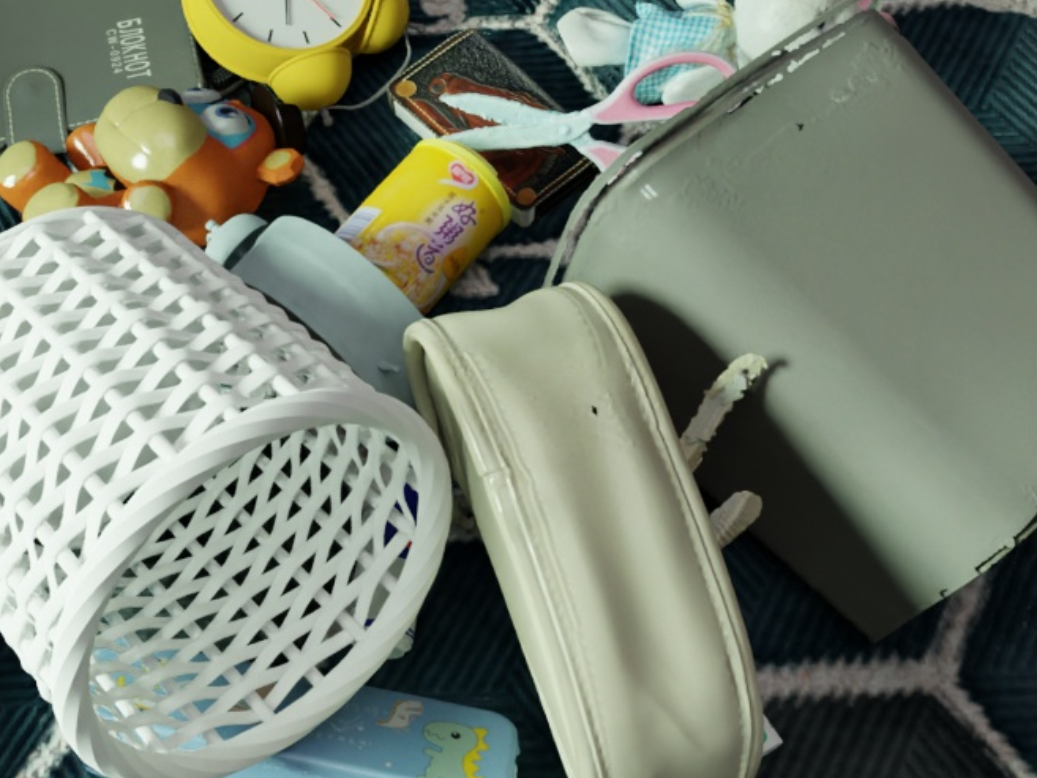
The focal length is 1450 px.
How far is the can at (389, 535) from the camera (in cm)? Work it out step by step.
Endpoints: (403, 486), (402, 657)
True size ≈ 8.5 cm
Apparent size = √((403 - 402)² + (657 - 486)²) = 171 px
Depth = focal length · true size / apparent size = 1450 · 8.5 / 171 = 72.1 cm
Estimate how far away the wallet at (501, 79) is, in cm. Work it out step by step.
Endpoints: (421, 57), (568, 192)
True size ≈ 11.8 cm
Apparent size = √((568 - 421)² + (192 - 57)²) = 200 px
Depth = focal length · true size / apparent size = 1450 · 11.8 / 200 = 85.5 cm
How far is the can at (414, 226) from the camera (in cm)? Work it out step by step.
Endpoints: (485, 159), (381, 271)
True size ≈ 8.3 cm
Apparent size = √((485 - 381)² + (271 - 159)²) = 153 px
Depth = focal length · true size / apparent size = 1450 · 8.3 / 153 = 78.7 cm
